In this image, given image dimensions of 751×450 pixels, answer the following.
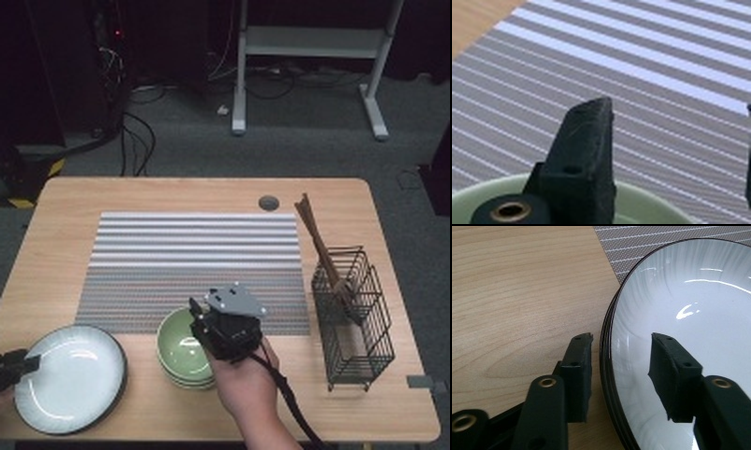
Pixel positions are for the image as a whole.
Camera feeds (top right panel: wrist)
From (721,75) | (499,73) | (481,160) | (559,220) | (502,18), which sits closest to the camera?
(559,220)

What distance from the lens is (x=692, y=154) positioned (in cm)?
28.7

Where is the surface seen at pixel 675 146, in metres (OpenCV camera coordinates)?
(0.047, 0.022, 0.294)

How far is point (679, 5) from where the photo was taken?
1.326ft

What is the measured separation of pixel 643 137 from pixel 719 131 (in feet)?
0.166

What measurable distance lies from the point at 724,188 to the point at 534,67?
17.6 cm

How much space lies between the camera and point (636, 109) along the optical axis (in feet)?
1.052

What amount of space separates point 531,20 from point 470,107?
109mm

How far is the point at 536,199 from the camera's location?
7.4cm

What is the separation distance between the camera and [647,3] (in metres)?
0.411

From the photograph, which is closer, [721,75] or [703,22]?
[721,75]

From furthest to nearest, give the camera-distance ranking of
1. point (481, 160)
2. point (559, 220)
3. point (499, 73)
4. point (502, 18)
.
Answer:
point (502, 18) > point (499, 73) > point (481, 160) > point (559, 220)

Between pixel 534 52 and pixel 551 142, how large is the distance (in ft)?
0.322

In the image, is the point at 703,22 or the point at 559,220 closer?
the point at 559,220

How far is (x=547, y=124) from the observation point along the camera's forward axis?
0.320 meters

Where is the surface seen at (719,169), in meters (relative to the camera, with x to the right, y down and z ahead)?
(0.072, 0.035, 0.277)

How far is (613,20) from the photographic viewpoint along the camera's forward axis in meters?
0.398

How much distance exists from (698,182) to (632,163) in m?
0.043

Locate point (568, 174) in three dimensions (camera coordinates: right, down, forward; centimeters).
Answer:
(-0.5, 1.0, 7.6)

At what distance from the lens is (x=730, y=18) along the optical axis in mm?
384

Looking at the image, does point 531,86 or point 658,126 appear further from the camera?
point 531,86

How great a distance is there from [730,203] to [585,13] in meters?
0.221

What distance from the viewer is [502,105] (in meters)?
0.337
